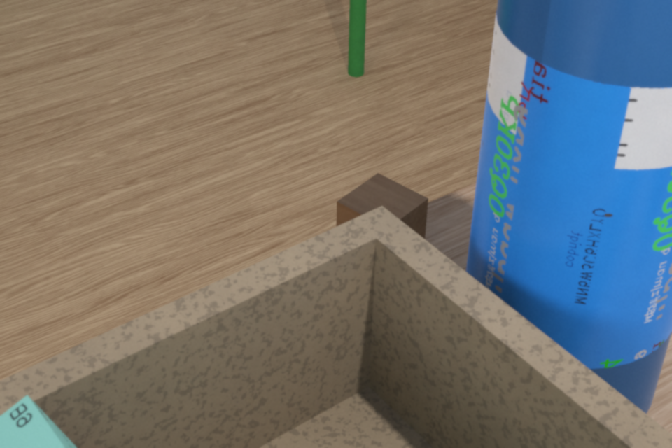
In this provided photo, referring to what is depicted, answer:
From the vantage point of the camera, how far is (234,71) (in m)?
1.90

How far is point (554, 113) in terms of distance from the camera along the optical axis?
1.045 feet

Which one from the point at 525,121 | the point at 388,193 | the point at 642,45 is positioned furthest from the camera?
the point at 388,193

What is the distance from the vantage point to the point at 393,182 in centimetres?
47.5

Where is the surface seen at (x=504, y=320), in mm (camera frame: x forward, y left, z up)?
(340, -52, -30)

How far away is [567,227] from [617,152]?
1.25 inches

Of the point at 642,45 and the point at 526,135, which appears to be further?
the point at 526,135

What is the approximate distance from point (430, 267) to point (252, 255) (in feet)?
3.83

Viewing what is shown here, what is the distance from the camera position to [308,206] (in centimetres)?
160.3

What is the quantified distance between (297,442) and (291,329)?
0.05 metres

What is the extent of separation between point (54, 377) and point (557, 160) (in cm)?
16.0

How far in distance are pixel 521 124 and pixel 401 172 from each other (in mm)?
1345

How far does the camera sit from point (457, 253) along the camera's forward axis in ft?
1.58

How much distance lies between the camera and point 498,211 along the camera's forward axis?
356 millimetres

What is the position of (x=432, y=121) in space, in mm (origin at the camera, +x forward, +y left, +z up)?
(1785, -157, 166)

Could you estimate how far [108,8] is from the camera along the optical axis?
2072 mm

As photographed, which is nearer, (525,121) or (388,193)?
(525,121)

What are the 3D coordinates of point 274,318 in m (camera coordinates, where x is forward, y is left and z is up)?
(0.358, 0.020, -0.031)

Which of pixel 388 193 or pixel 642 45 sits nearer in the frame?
pixel 642 45

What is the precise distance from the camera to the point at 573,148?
0.32 m

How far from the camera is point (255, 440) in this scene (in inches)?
15.26

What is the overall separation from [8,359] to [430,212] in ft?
3.20

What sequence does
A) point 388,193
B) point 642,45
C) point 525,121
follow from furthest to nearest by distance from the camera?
1. point 388,193
2. point 525,121
3. point 642,45
